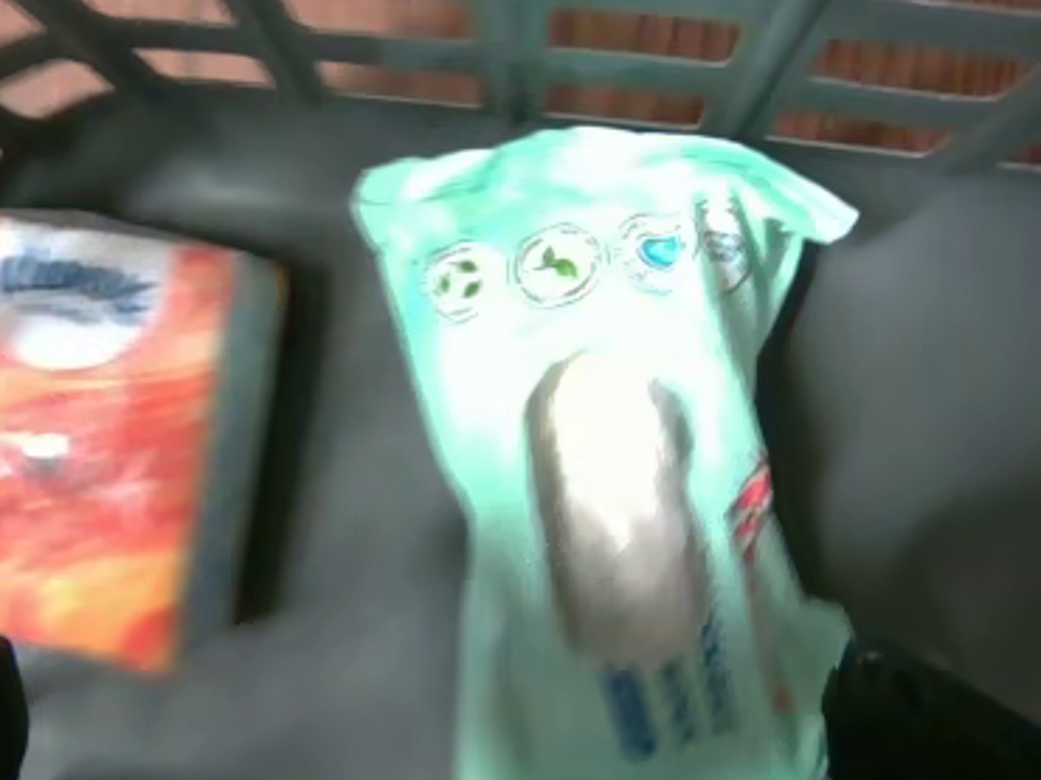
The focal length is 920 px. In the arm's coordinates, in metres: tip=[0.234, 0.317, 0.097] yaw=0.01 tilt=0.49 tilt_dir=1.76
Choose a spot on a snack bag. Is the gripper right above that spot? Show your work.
Snack bag: pixel (108, 322)
Going straight down, the gripper lands at: (451, 558)
Offset right in the image: about -0.056 m
Offset up in the image: about 0.042 m
Image right, in the arm's axes = (cos(yaw), sin(yaw)) = (cos(0.01), sin(0.01)) = (1.000, 0.010)
Image up, in the arm's axes = (-sin(yaw), cos(yaw)) = (-0.010, 1.000)
Move = offset right * image right + offset up * image up = -0.056 * (1.000, 0.010) + 0.042 * (-0.010, 1.000) = (-0.056, 0.041) m
Target = tip + move = (0.234, 0.317) + (-0.056, 0.041) = (0.178, 0.358) m
Length of the move = sqrt((-0.056)^2 + 0.041^2) = 0.069 m
Lined up (within 0.02 m)? 0.069 >= 0.02, so no
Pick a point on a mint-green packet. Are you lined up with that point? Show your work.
Mint-green packet: pixel (589, 249)
Going straight down, the gripper lands at: (451, 558)
Offset right in the image: about 0.023 m
Offset up in the image: about 0.053 m
Image right, in the arm's axes = (cos(yaw), sin(yaw)) = (cos(0.01), sin(0.01)) = (1.000, 0.010)
Image up, in the arm's axes = (-sin(yaw), cos(yaw)) = (-0.010, 1.000)
Move = offset right * image right + offset up * image up = 0.023 * (1.000, 0.010) + 0.053 * (-0.010, 1.000) = (0.022, 0.053) m
Target = tip + move = (0.234, 0.317) + (0.022, 0.053) = (0.256, 0.370) m
Length of the move = sqrt(0.022^2 + 0.053^2) = 0.057 m
Lined up (within 0.02 m)? 0.057 >= 0.02, so no
